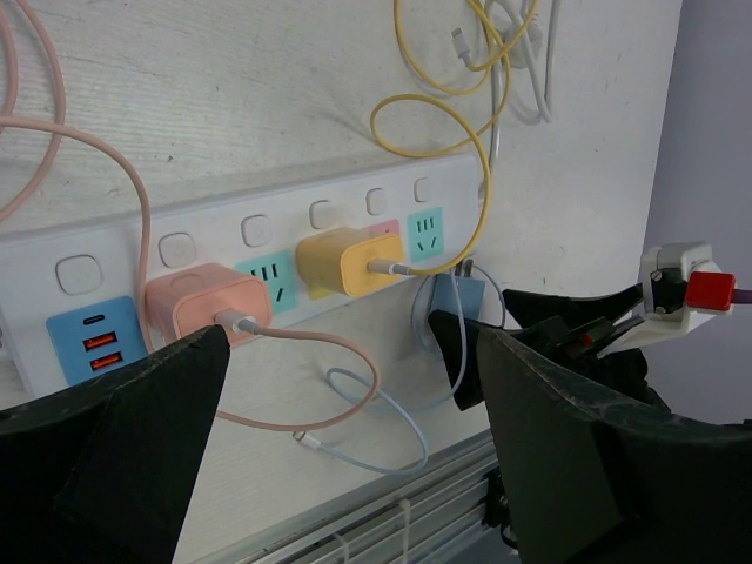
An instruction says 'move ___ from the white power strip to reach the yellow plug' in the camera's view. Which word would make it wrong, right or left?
left
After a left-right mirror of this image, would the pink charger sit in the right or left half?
right
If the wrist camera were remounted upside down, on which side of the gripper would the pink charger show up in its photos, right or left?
right
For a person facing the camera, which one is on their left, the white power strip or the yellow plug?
the yellow plug
